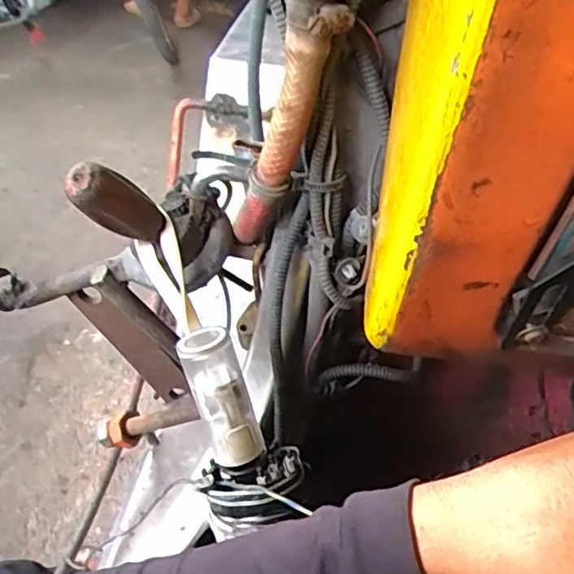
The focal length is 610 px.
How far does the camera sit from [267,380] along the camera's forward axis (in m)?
0.420

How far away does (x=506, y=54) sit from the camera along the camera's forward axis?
0.157 m

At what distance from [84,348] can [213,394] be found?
4.469ft

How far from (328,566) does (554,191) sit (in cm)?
14.0

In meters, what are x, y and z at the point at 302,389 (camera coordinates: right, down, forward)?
(0.011, 0.073, 0.438)

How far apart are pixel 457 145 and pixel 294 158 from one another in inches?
6.08

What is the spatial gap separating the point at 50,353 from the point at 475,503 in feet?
5.251

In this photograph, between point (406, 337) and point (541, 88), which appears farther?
point (406, 337)

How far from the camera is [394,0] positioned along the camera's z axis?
0.299 m

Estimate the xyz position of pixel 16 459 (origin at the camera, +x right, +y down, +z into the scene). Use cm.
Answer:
(-58.8, 37.6, 133.2)

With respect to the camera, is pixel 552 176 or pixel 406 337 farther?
pixel 406 337

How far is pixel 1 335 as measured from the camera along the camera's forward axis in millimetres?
1688

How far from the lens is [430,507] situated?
0.197 meters

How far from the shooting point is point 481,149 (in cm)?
17.8

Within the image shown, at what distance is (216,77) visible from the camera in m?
0.805

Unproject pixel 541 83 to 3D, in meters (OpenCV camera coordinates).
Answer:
(0.067, -0.053, 0.161)

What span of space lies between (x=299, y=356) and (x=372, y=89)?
0.615ft

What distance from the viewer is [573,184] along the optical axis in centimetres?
18.7

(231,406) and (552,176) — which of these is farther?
(231,406)

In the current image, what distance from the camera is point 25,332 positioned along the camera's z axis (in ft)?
5.558

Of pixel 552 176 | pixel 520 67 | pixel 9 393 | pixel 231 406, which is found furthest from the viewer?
pixel 9 393

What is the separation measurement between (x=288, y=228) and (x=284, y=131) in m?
0.075

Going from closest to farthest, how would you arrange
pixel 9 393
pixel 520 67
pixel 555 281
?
pixel 520 67 < pixel 555 281 < pixel 9 393
